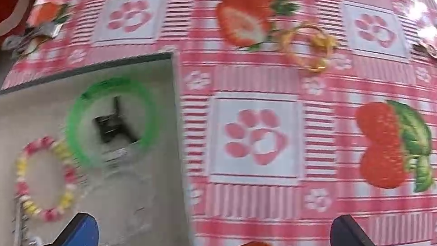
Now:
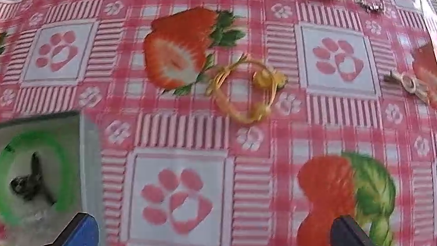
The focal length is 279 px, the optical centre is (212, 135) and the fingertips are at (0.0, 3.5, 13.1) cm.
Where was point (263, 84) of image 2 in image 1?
[321, 45]
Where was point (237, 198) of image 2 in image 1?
[308, 133]
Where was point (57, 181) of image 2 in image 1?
[141, 120]
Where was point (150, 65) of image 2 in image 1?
[222, 28]
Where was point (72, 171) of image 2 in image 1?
[157, 111]
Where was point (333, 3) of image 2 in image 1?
out of view
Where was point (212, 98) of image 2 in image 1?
[281, 53]
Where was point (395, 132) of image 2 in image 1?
[426, 90]
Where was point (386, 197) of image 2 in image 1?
[425, 140]
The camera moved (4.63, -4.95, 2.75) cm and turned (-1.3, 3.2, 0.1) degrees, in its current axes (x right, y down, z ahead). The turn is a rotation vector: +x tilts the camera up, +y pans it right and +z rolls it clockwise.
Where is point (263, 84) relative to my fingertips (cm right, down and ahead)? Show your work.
Match in image 1: (321, 45)
Lens distortion: too large to triangulate
Depth ~ 20.5 cm
Right of the camera = (x - centre x) * depth / focal length = (263 - 212) * 20.5 / 279 = 3.7 cm
Down from the camera = (y - centre y) * depth / focal length = (84 - 135) * 20.5 / 279 = -3.7 cm
Offset = (right, down, depth) - fingertips = (3.7, -3.7, 20.5) - (0.0, 3.5, 13.1) = (3.7, -7.2, 7.4) cm
Between the fingers? no
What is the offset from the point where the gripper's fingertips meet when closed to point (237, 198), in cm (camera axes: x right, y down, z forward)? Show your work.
Match in image 1: (308, 133)
Lens distortion: small
Without the rotation = (308, 133) rotated by (1.3, -3.2, -0.1) degrees = (291, 127)
Disparity in y = 127 - 198 = -71 px
Pixels from centre = 127 - 135 = -8 px
Depth = (focal length * move down - pixels from centre * move ahead) / disparity = (279 * (-4.95) - (-8) * 2.75) / (-71) = (-1381.05 - (-22)) / (-71) = -1359.05 / (-71) = 19.1 cm
Right of the camera = (x - centre x) * depth / focal length = (237 - 212) * 19.1 / 279 = 1.7 cm
Down from the camera = (y - centre y) * depth / focal length = (198 - 135) * 19.1 / 279 = 4.3 cm
Offset = (right, down, depth) - fingertips = (1.7, 4.3, 19.1) - (0.0, 3.5, 13.1) = (1.7, 0.8, 6.0) cm
Between the fingers? no
